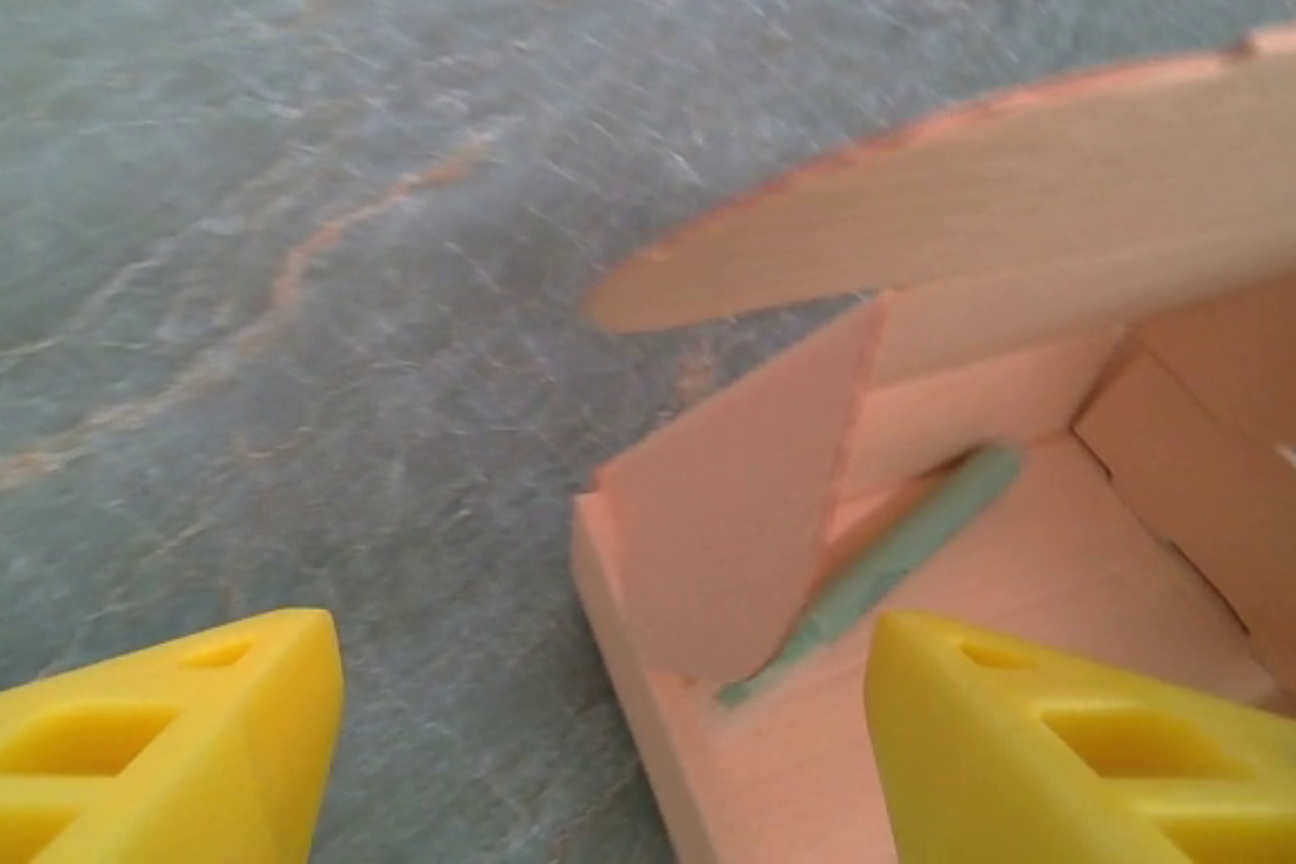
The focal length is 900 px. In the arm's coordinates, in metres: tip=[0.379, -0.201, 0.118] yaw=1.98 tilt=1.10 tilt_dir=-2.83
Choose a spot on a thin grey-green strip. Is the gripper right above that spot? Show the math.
Thin grey-green strip: pixel (887, 558)
Where the gripper would land: (520, 805)
Gap right in the picture ≈ 0.084 m
Gap up in the picture ≈ 0.052 m
Picture right, in the arm's axes = (cos(yaw), sin(yaw)) = (cos(1.98), sin(1.98)) = (-0.398, 0.917)
Picture up, in the arm's axes = (-sin(yaw), cos(yaw)) = (-0.917, -0.398)
Move = gap right · picture right + gap up · picture up = 0.084 · (-0.398, 0.917) + 0.052 · (-0.917, -0.398) = (-0.081, 0.056) m
New position = tip + move = (0.379, -0.201) + (-0.081, 0.056) = (0.298, -0.145) m
Length of the move = √((-0.081)² + 0.056²) = 0.098 m
Lined up (within 0.02 m)? 0.098 ≥ 0.02, so no
